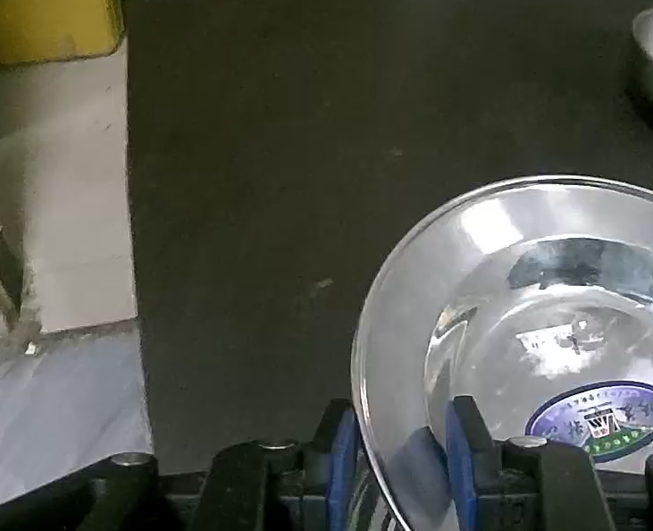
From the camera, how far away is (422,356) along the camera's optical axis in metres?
0.184

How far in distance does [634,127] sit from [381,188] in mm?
181

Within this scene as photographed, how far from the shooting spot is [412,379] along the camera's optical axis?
0.178 meters

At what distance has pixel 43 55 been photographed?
1.611m

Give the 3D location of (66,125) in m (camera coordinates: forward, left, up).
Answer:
(1.515, 0.635, 0.332)

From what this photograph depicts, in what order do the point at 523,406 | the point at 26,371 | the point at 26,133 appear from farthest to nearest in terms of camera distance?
1. the point at 26,133
2. the point at 26,371
3. the point at 523,406

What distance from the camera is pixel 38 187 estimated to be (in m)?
1.388

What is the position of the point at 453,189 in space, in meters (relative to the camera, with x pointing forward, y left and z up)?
(0.348, -0.067, 0.040)

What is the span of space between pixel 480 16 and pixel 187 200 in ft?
0.895

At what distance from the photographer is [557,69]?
1.405ft

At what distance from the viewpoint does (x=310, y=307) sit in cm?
29.7

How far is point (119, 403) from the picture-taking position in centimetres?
108.5

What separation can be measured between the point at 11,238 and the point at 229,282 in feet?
3.839

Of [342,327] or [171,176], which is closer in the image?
[342,327]

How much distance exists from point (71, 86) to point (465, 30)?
141.4 centimetres

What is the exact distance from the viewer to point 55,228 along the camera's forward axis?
1314mm

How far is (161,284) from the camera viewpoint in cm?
30.2

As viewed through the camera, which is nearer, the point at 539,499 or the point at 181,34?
the point at 539,499

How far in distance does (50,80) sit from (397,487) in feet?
5.710

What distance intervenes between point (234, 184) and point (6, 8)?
4.837 feet

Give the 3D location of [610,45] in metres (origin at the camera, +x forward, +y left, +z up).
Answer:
(0.457, -0.213, 0.168)

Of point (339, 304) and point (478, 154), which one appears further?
point (478, 154)

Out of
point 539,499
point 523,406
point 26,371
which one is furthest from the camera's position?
point 26,371
